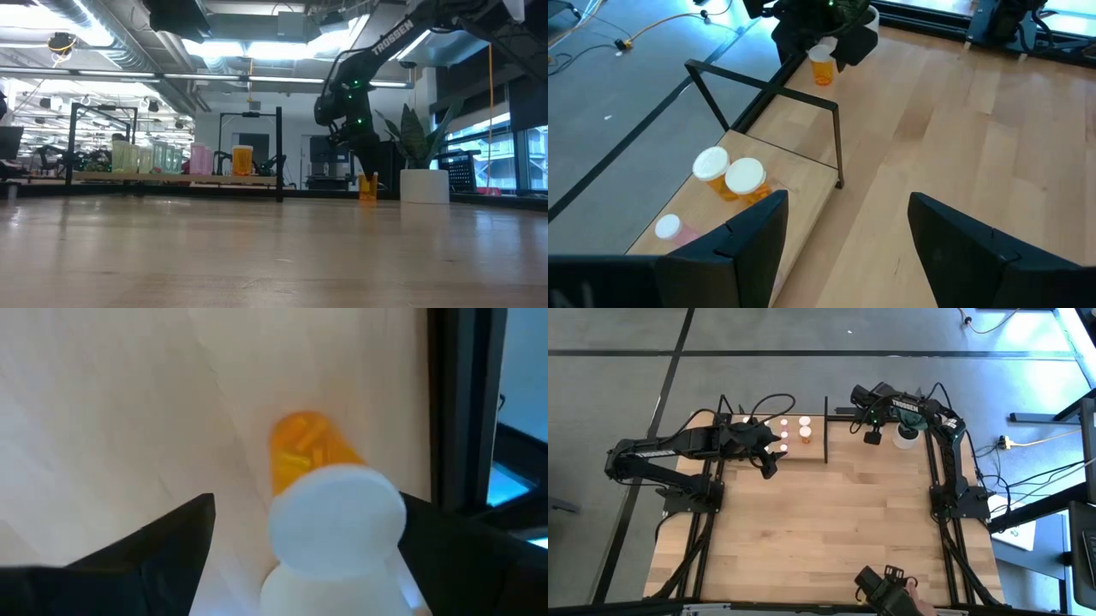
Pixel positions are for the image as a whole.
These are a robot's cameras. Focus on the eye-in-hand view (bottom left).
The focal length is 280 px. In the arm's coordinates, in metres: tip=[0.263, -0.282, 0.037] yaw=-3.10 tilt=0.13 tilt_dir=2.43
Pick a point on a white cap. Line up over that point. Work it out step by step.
White cap: pixel (335, 513)
Where the gripper would land: (300, 507)
Error right in the image ≈ 0.007 m
Error up in the image ≈ 0.011 m (as if seen from straight overhead; perspective puts the point's pixel below the landing spot)
Image right, in the arm's axes = (cos(yaw), sin(yaw)) = (cos(-3.10), sin(-3.10)) = (-0.999, -0.042)
Image up, in the arm's axes = (-sin(yaw), cos(yaw)) = (0.042, -0.999)
Move = error right × image right + error up × image up = 0.007 × (-0.999, -0.042) + 0.011 × (0.042, -0.999) = (-0.007, -0.011) m
Target = tip + move = (0.263, -0.282) + (-0.007, -0.011) = (0.256, -0.293) m
Distance to move = √((-0.007)² + (-0.011)²) = 0.013 m
Lined up already (within 0.02 m)? 0.013 < 0.02, so yes
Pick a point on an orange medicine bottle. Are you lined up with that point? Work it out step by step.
Orange medicine bottle: pixel (304, 449)
Where the gripper would land: (300, 507)
Error right in the image ≈ 0.005 m
Error up in the image ≈ 0.016 m
Image right, in the arm's axes = (cos(yaw), sin(yaw)) = (cos(-3.10), sin(-3.10)) = (-0.999, -0.042)
Image up, in the arm's axes = (-sin(yaw), cos(yaw)) = (0.042, -0.999)
Move = error right × image right + error up × image up = 0.005 × (-0.999, -0.042) + 0.016 × (0.042, -0.999) = (-0.004, -0.016) m
Target = tip + move = (0.263, -0.282) + (-0.004, -0.016) = (0.259, -0.298) m
Distance to move = √((-0.004)² + (-0.016)²) = 0.016 m
Lined up (within 0.02 m)? 0.016 < 0.02, so yes
